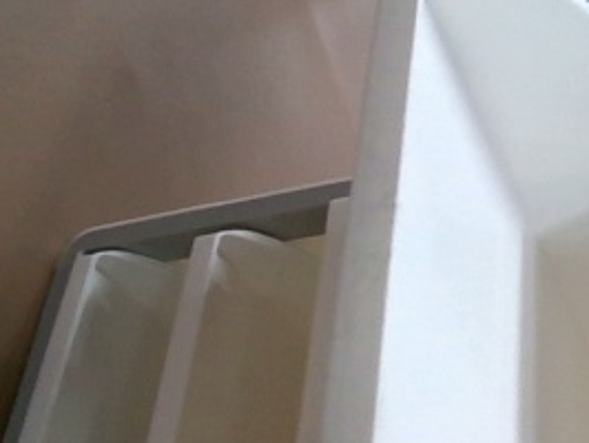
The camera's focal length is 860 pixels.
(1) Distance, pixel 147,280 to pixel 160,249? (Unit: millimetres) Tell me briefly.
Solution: My estimate is 16 millimeters.
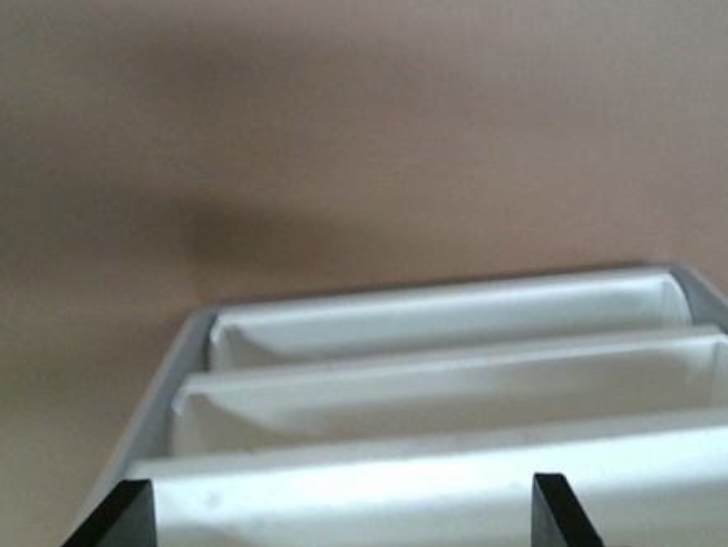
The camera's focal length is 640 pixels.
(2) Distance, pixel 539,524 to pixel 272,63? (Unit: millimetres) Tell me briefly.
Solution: My estimate is 250 millimeters.
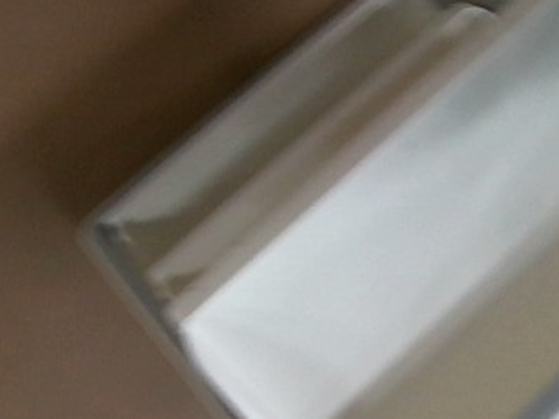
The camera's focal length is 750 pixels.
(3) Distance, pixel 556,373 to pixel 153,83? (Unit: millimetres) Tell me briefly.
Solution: My estimate is 279 millimeters.
